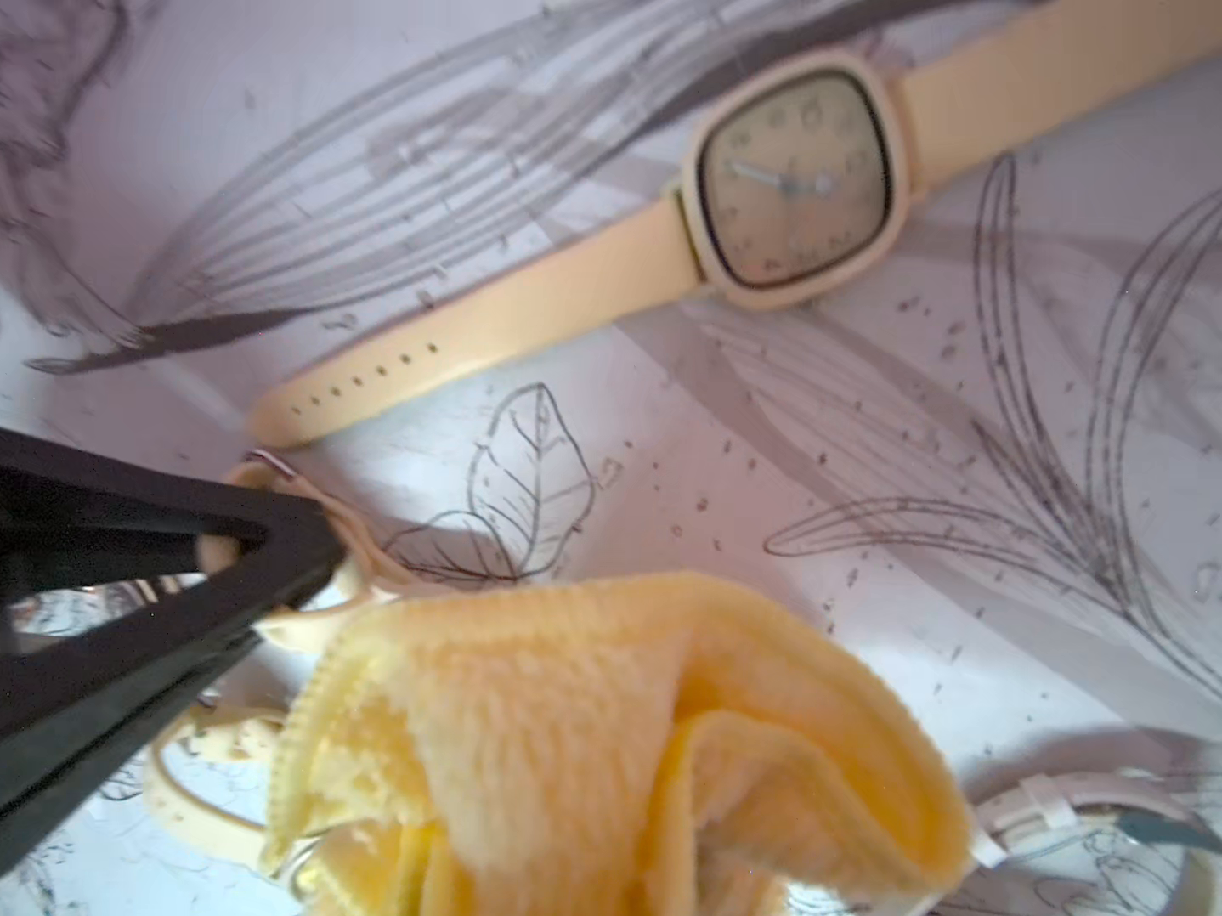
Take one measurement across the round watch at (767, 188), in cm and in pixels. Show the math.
True size ≈ 3.4 cm
Edge pixels: (718, 104), (828, 290)
Size in pixels = √((828 - 718)² + (290 - 104)²) = 216 px
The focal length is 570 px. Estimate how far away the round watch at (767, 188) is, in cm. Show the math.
Depth = focal length · true size / size in pixels = 570 · 3.4 / 216 = 9.0 cm
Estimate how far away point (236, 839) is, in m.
0.142
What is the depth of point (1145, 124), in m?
0.086
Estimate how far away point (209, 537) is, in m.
0.124
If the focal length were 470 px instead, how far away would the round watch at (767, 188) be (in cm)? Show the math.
Depth = focal length · true size / size in pixels = 470 · 3.4 / 216 = 7.4 cm
